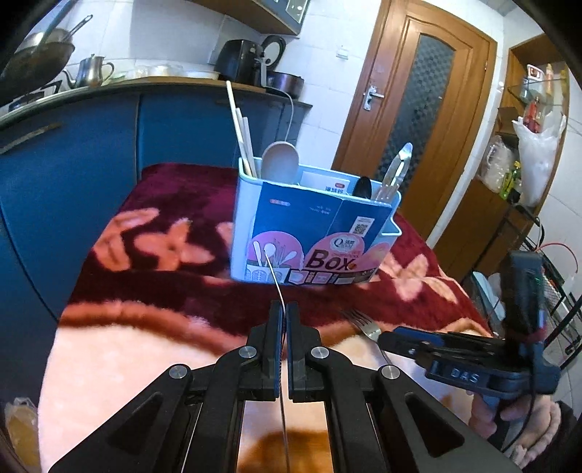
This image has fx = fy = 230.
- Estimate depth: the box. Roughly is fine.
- Roughly 20 centimeters.
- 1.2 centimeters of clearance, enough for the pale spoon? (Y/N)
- N.
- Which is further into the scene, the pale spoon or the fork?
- The fork is more distant.
